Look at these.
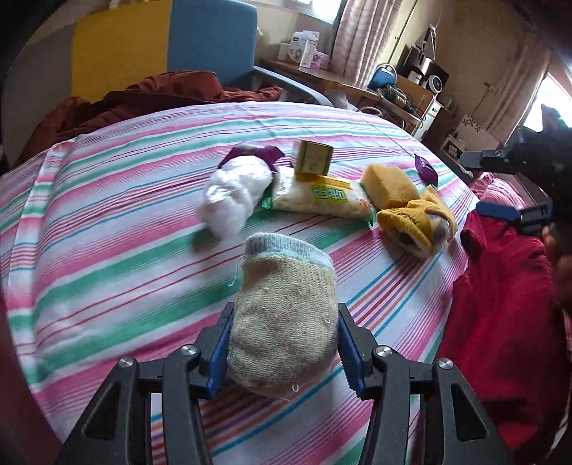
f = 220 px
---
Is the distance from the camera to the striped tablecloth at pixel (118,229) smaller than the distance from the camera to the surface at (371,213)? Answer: yes
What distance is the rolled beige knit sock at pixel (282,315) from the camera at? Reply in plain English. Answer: Looking through the camera, the rolled beige knit sock at pixel (282,315) is about 9 cm away.
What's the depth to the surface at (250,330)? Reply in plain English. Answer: The camera depth at the surface at (250,330) is 9 cm.
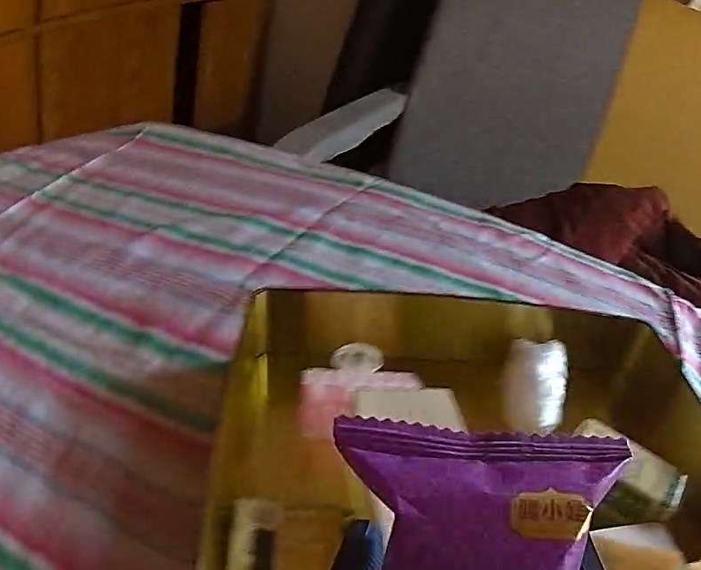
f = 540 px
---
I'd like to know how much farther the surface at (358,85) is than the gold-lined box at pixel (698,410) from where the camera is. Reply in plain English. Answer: The offset in depth of the surface at (358,85) relative to the gold-lined box at pixel (698,410) is 86 cm.
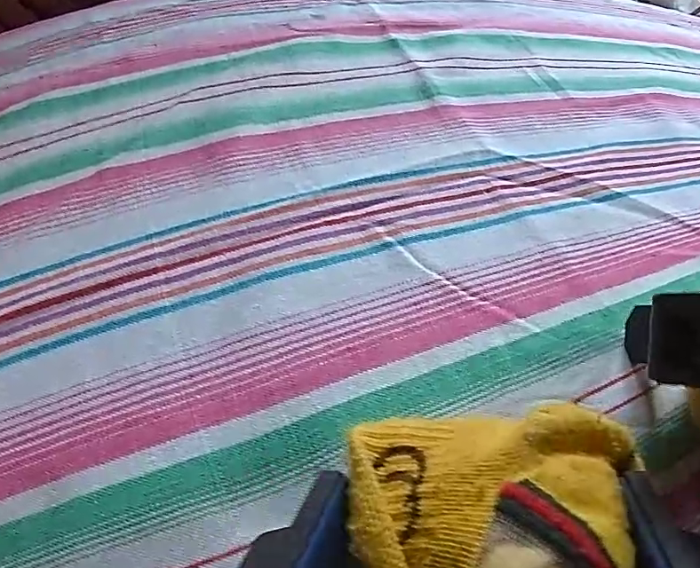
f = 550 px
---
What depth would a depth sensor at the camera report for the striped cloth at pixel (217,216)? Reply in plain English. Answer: The striped cloth at pixel (217,216) is at a depth of 18 cm.
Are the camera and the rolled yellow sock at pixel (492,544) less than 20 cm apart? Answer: yes
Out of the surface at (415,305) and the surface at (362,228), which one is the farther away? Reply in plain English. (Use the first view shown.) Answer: Out of the surface at (415,305) and the surface at (362,228), the one further from the camera is the surface at (362,228).
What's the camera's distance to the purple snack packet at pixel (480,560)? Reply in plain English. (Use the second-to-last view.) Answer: The distance between the lens and the purple snack packet at pixel (480,560) is 8 cm.
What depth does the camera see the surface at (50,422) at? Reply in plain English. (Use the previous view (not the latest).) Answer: Relative to the camera, the surface at (50,422) sits at a depth of 30 cm.
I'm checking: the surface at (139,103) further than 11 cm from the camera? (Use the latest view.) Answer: yes
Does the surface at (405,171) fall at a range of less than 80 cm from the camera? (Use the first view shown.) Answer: yes
